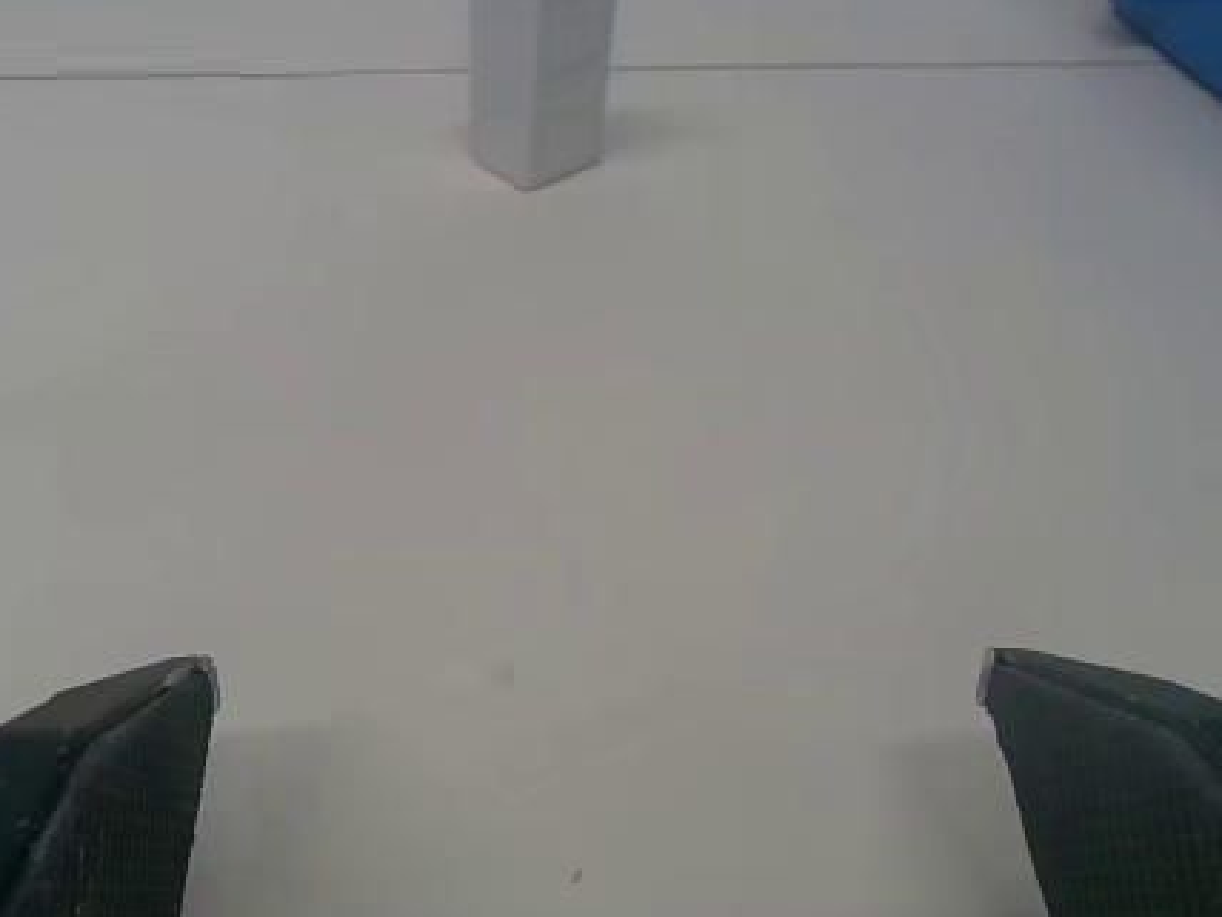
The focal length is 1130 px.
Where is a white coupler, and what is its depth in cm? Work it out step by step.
Pixel: (546, 61)
Endpoints: (469, 64), (612, 64)
Apparent size = 612 - 469 = 143 px
Physical size ~ 2.4 cm
Distance from the camera = focal length * physical size / apparent size = 1130 * 2.4 / 143 = 19.0 cm
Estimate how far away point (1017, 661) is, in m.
0.097
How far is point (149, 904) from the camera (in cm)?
8.2
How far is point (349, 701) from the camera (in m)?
0.117
